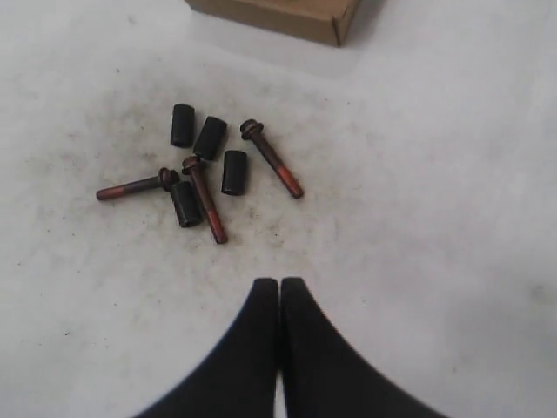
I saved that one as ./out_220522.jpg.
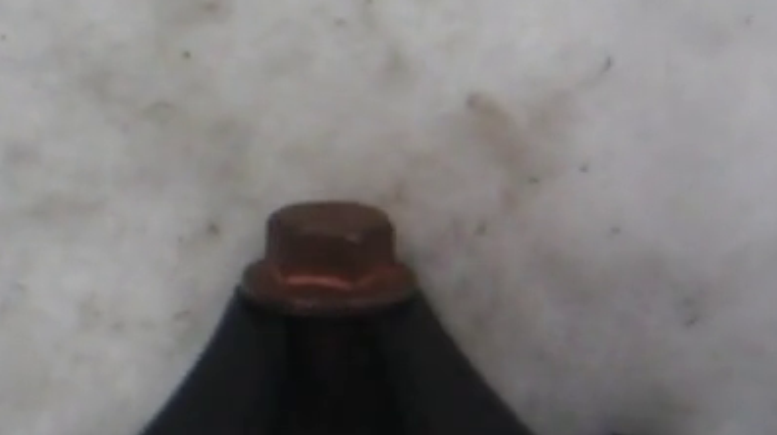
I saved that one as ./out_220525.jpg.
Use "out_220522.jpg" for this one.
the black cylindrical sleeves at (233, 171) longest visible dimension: 3.5cm
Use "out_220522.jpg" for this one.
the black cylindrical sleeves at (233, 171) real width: 2.1cm
